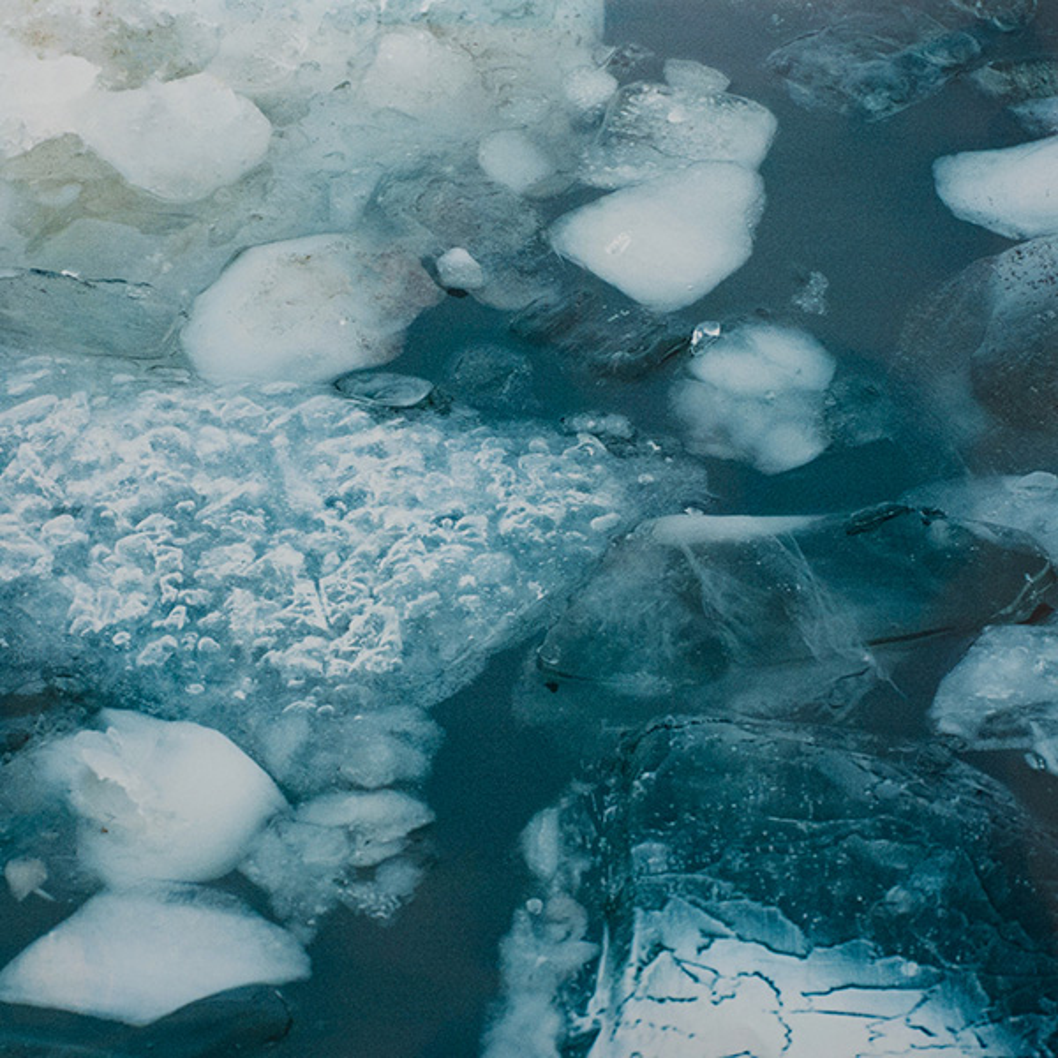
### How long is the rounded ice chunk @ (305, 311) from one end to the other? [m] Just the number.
0.38

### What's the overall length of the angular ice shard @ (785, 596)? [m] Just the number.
0.66

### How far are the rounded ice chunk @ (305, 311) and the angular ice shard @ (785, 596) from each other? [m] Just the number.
0.85

